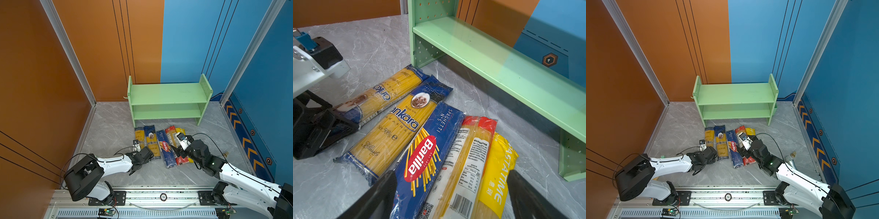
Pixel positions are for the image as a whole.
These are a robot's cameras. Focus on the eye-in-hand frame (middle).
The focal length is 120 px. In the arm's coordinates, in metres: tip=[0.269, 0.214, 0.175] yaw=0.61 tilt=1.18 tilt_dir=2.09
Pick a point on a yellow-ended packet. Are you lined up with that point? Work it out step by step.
Yellow-ended packet: at (501, 161)
Spot straight below the gripper: (434, 196)
Error right in the picture ≈ 0.133 m
Error up in the picture ≈ 0.059 m
Picture right, in the arm's axes = (cos(yaw), sin(yaw)) = (cos(0.61), sin(0.61)) = (0.820, 0.573)
Picture up, in the arm's axes = (-sin(yaw), cos(yaw)) = (-0.573, 0.820)
Move = error right × picture right + error up × picture up = 0.133 × (0.820, 0.573) + 0.059 × (-0.573, 0.820) = (0.075, 0.125) m
Goal = tip + move = (0.269, 0.214) + (0.075, 0.125) = (0.344, 0.339) m
Length of the move = √(0.075² + 0.125²) = 0.146 m
Lined up (within 0.02 m)? 0.146 ≥ 0.02, so no
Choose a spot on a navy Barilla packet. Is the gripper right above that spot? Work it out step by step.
Navy Barilla packet: at (430, 144)
Spot straight below the gripper: (434, 196)
Error right in the picture ≈ -0.014 m
Error up in the picture ≈ 0.076 m
Picture right, in the arm's axes = (cos(yaw), sin(yaw)) = (cos(0.61), sin(0.61)) = (0.820, 0.573)
Picture up, in the arm's axes = (-sin(yaw), cos(yaw)) = (-0.573, 0.820)
Move = error right × picture right + error up × picture up = -0.014 × (0.820, 0.573) + 0.076 × (-0.573, 0.820) = (-0.055, 0.054) m
Goal = tip + move = (0.269, 0.214) + (-0.055, 0.054) = (0.214, 0.268) m
Length of the move = √((-0.055)² + 0.054²) = 0.077 m
Lined up (within 0.02 m)? 0.077 ≥ 0.02, so no
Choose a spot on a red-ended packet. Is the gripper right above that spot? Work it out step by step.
Red-ended packet: at (474, 152)
Spot straight below the gripper: (434, 196)
Error right in the picture ≈ 0.069 m
Error up in the picture ≈ 0.067 m
Picture right, in the arm's axes = (cos(yaw), sin(yaw)) = (cos(0.61), sin(0.61)) = (0.820, 0.573)
Picture up, in the arm's axes = (-sin(yaw), cos(yaw)) = (-0.573, 0.820)
Move = error right × picture right + error up × picture up = 0.069 × (0.820, 0.573) + 0.067 × (-0.573, 0.820) = (0.018, 0.094) m
Goal = tip + move = (0.269, 0.214) + (0.018, 0.094) = (0.287, 0.308) m
Length of the move = √(0.018² + 0.094²) = 0.096 m
Lined up (within 0.02 m)? 0.096 ≥ 0.02, so no
